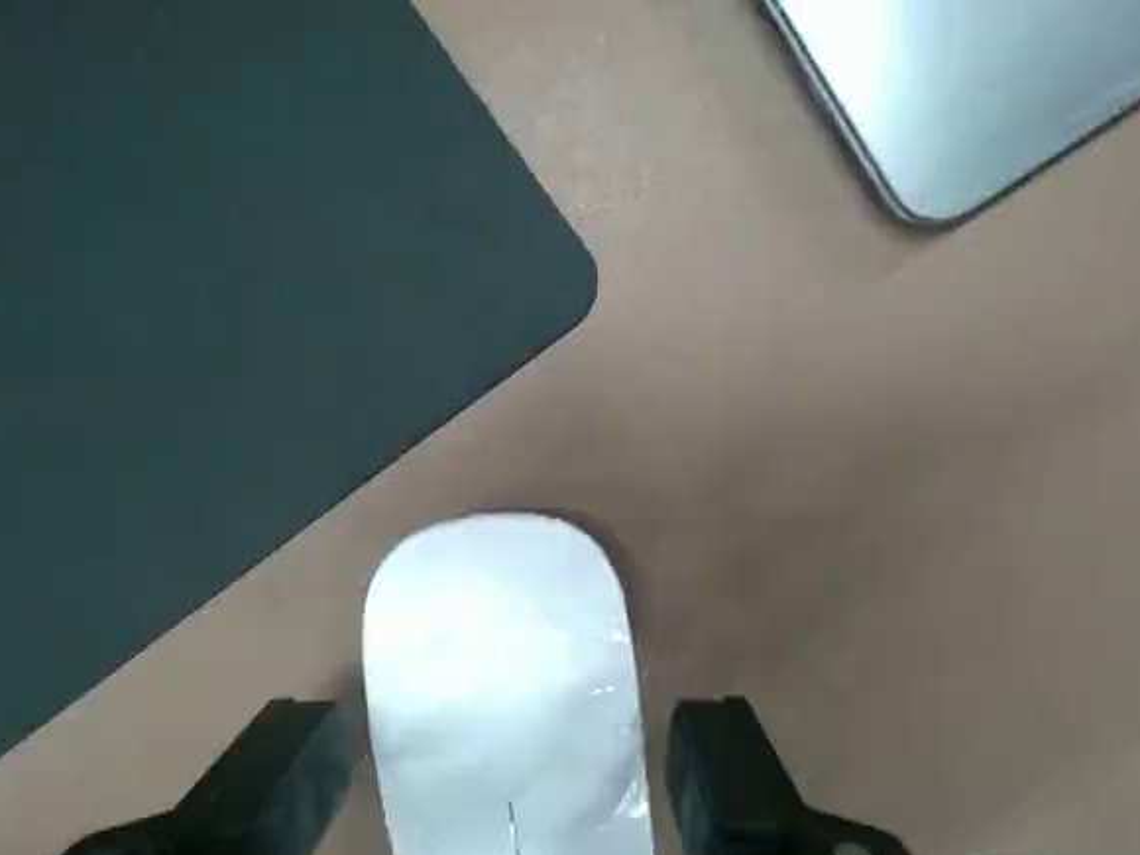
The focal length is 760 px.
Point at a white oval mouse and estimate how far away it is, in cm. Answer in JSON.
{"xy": [502, 686], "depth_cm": 16.1}
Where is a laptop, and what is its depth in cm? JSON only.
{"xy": [952, 97], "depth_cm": 13.9}
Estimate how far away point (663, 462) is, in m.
0.167
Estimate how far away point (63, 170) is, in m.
0.165
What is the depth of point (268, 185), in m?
0.162
